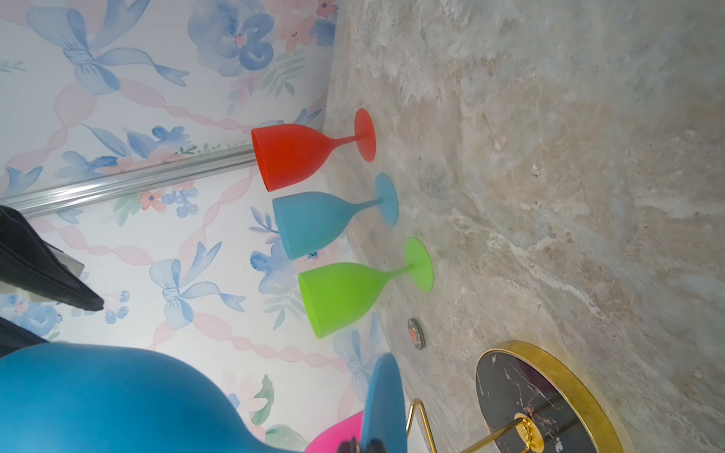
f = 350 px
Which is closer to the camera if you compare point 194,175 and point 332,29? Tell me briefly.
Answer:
Of point 194,175 and point 332,29, the lower depth value goes to point 332,29.
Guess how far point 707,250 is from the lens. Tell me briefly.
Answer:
The z-distance from the camera to point 707,250 is 182 mm.
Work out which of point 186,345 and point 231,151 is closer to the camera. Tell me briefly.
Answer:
Of point 231,151 and point 186,345, the one nearer the lens is point 186,345.
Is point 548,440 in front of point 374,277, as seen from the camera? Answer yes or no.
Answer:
yes
